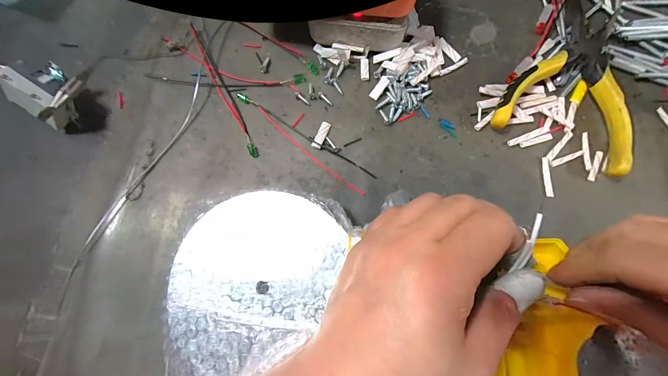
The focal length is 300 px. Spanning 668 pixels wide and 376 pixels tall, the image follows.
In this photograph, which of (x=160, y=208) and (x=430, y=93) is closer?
(x=160, y=208)

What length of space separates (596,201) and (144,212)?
0.327m

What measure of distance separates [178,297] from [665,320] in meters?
0.248

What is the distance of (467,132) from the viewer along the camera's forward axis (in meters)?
0.230

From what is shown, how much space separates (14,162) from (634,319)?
0.397 metres

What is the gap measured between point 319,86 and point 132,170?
0.496 feet

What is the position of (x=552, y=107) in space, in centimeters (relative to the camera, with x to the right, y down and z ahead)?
(17.3, -6.4, 23.5)

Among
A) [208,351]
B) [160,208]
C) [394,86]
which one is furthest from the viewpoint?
[394,86]

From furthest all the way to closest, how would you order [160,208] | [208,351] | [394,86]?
1. [394,86]
2. [160,208]
3. [208,351]

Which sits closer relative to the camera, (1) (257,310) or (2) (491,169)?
(1) (257,310)

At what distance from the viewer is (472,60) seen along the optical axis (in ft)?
0.811

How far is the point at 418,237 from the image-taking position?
0.445 ft

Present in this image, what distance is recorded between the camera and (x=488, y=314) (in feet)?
0.434

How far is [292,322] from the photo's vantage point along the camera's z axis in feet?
0.571

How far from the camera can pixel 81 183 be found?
21.7 centimetres

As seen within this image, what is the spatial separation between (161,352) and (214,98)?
0.582ft

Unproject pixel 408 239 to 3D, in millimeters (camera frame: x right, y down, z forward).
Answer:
(34, 24, 137)

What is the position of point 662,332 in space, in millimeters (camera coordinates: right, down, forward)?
(149, 65, 134)

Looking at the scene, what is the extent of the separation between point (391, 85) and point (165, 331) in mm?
229

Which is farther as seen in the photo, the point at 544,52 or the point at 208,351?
the point at 544,52

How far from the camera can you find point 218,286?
183mm

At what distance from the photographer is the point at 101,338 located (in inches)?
7.45

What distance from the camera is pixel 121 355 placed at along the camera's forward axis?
18.7 centimetres
